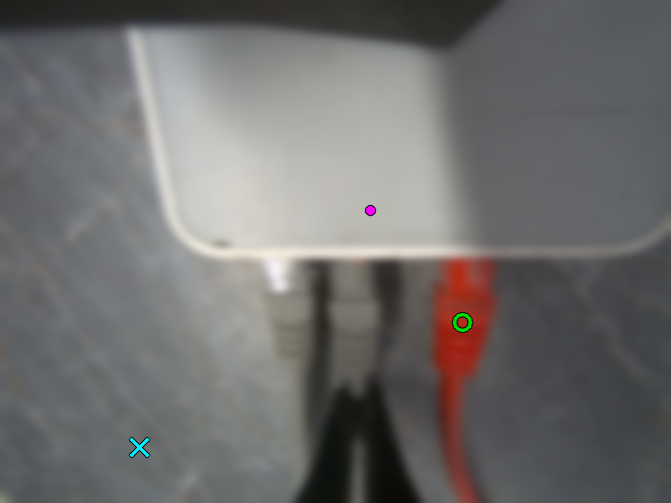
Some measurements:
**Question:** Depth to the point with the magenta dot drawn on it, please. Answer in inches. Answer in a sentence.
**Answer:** Along the camera's viewing axis, the point with the magenta dot drawn on it is 2.5 in out.

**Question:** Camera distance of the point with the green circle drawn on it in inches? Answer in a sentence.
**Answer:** From the viewpoint of this photo, the point with the green circle drawn on it is 2.8 in away.

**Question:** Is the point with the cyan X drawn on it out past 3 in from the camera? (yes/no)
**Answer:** yes

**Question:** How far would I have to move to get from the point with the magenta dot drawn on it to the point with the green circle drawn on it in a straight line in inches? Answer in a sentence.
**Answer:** The distance from the point with the magenta dot drawn on it to the point with the green circle drawn on it is 1.4 in.

